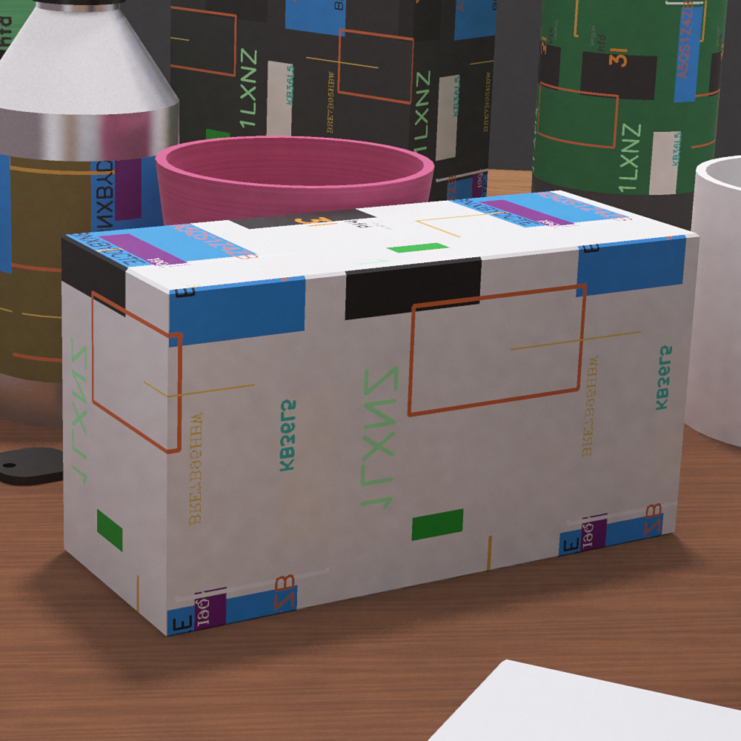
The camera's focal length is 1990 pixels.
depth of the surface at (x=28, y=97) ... 0.606m
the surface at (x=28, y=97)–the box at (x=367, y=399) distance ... 0.178m
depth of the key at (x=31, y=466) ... 0.587m
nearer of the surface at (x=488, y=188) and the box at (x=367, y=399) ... the box at (x=367, y=399)
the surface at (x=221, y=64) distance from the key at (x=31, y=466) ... 0.356m
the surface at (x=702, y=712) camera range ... 0.358m
